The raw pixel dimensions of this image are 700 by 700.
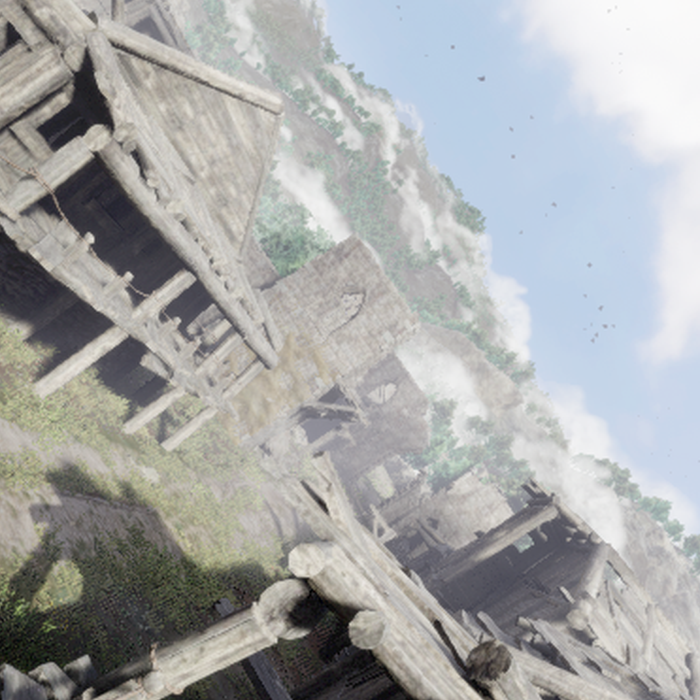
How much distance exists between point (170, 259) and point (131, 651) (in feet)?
35.3

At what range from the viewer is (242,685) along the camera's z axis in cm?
1413

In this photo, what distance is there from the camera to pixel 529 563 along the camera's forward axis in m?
25.9

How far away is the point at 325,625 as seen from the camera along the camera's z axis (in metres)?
24.9

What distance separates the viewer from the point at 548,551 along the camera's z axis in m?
26.0

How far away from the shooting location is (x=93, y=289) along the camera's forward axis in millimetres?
13001

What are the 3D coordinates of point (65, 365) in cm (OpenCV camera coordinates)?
(-679, 41, 1453)

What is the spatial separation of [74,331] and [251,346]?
17.0 ft

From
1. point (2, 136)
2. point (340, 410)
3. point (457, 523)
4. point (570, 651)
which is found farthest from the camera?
point (457, 523)

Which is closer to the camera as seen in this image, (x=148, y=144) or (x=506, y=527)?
(x=148, y=144)

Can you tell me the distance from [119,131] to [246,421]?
2083 centimetres

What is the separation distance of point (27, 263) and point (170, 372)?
186 inches

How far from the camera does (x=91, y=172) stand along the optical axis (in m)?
14.0

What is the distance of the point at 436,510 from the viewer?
5207 cm

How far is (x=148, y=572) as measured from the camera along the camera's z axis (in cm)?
1329

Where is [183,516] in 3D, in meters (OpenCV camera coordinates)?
(-4.92, 4.96, 17.65)

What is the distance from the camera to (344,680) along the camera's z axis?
1299 cm

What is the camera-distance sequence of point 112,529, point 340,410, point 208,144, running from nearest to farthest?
point 112,529 → point 208,144 → point 340,410

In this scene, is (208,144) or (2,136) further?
(208,144)

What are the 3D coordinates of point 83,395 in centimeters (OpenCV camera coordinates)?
(-736, 130, 1678)

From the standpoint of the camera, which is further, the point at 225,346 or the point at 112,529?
the point at 225,346

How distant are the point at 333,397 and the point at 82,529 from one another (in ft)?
77.3

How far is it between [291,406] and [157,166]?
19211 mm
